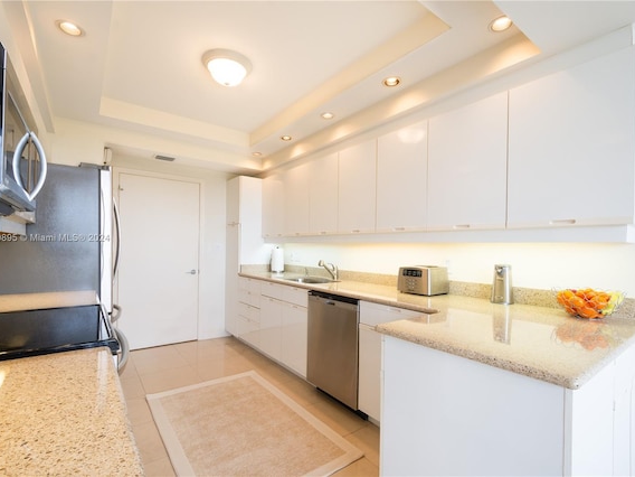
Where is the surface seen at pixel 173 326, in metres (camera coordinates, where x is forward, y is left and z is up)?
(4.17, 1.85, -1.13)

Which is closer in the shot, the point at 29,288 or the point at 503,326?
the point at 503,326

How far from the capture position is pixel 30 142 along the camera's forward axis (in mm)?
1420

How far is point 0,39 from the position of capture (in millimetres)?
1151

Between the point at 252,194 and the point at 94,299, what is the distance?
249 centimetres

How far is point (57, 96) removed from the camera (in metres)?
2.51

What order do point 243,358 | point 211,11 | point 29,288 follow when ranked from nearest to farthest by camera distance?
1. point 211,11
2. point 29,288
3. point 243,358

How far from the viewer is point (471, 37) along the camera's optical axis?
5.82 ft

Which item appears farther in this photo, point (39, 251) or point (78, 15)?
point (39, 251)

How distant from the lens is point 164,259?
4.13 metres

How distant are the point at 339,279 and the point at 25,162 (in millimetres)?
2742

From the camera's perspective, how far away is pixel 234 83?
240cm

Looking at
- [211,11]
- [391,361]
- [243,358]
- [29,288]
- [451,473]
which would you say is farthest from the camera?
[243,358]

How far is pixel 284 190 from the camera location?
3.94 metres

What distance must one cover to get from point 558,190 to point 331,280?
2321mm

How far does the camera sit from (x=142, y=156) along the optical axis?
12.3ft

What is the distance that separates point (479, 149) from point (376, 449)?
6.68 ft

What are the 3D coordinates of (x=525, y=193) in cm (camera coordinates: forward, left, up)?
(177, -117, 25)

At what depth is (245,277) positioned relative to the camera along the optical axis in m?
4.04

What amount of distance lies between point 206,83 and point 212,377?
2.68 meters

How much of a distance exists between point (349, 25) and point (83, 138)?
268cm

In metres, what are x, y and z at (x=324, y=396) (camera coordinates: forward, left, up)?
(2.79, -0.07, -1.38)

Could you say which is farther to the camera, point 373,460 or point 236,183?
point 236,183
